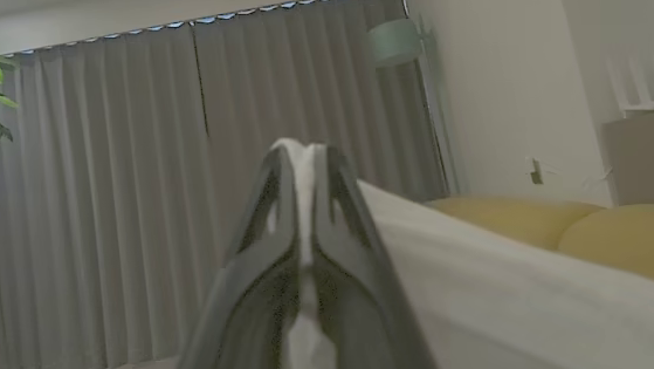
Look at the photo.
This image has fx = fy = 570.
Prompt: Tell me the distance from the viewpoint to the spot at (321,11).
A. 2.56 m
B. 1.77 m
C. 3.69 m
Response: C

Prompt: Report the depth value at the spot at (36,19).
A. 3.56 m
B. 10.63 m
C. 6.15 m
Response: A

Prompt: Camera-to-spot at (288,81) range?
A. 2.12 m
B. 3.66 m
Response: B

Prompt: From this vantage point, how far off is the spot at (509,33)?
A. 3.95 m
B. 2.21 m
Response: B

